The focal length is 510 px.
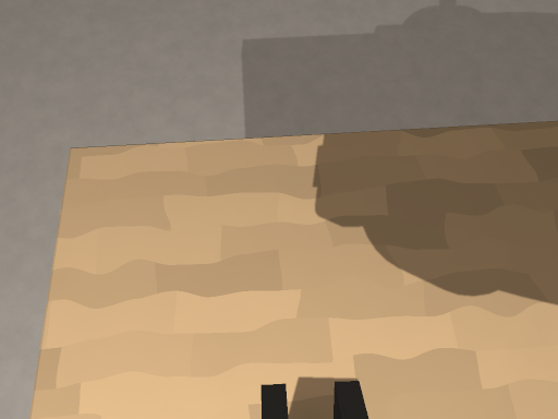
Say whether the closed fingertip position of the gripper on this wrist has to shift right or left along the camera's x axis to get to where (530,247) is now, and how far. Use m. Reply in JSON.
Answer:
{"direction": "right", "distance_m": 0.158}

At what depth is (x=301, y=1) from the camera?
5.857 ft

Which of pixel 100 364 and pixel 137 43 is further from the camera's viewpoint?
pixel 137 43

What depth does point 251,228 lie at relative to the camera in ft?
1.13

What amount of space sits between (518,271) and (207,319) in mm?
201

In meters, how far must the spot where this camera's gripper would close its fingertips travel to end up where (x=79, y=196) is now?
0.27

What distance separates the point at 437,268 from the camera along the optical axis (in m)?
0.33

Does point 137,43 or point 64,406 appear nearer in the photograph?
point 64,406

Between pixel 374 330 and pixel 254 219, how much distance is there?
0.349 ft

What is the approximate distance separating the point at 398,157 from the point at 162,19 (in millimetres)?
1576

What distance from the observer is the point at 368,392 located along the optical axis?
294 mm

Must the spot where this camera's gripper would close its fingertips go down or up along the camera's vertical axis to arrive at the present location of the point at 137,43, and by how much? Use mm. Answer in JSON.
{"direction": "up", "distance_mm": 605}

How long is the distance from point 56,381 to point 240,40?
1545 mm

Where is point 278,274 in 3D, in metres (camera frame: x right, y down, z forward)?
(0.000, 0.042, 0.328)

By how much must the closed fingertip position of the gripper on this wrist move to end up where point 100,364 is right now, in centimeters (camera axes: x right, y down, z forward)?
(-11.3, 3.7, 16.6)

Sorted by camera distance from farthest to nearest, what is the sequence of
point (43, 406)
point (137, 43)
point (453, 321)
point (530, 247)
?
1. point (137, 43)
2. point (530, 247)
3. point (453, 321)
4. point (43, 406)

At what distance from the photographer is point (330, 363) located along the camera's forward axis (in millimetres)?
301

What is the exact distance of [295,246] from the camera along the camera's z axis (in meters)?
0.34

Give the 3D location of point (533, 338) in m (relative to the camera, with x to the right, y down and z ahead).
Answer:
(0.154, 0.078, 0.309)

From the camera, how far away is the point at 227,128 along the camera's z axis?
59.86 inches

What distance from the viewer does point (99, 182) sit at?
36.1 centimetres

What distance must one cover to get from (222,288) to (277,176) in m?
0.09

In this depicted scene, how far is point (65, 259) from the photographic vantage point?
33.3 cm

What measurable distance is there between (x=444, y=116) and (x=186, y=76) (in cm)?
80.8

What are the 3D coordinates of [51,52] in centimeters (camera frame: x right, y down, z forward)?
(-74.2, -51.1, 166.4)

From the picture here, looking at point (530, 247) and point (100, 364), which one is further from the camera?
point (530, 247)

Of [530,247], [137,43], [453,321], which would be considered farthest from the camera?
[137,43]
